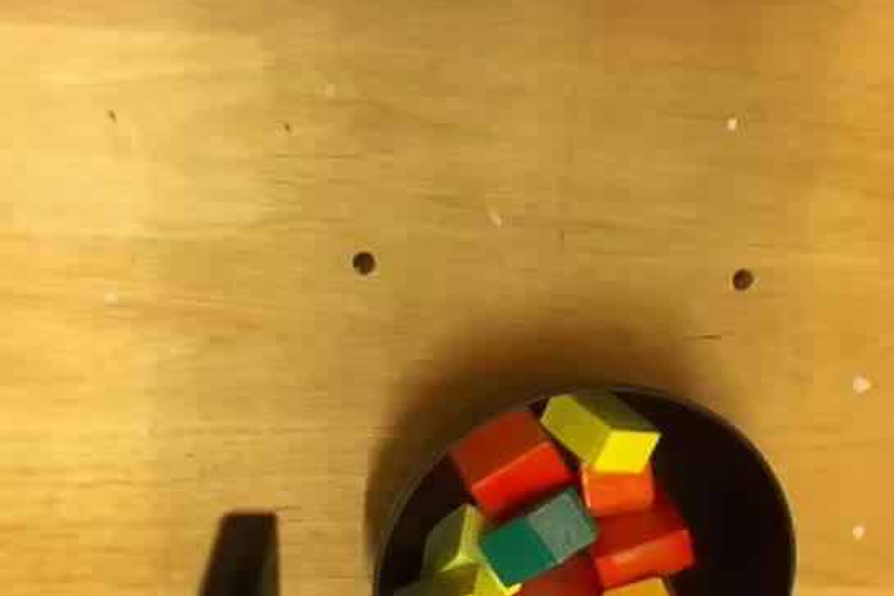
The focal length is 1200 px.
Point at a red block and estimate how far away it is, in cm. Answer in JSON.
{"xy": [506, 457], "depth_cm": 49.9}
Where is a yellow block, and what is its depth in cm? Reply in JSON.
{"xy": [594, 421], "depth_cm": 48.6}
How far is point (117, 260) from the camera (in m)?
0.48
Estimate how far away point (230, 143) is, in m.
0.46
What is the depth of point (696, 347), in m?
0.51
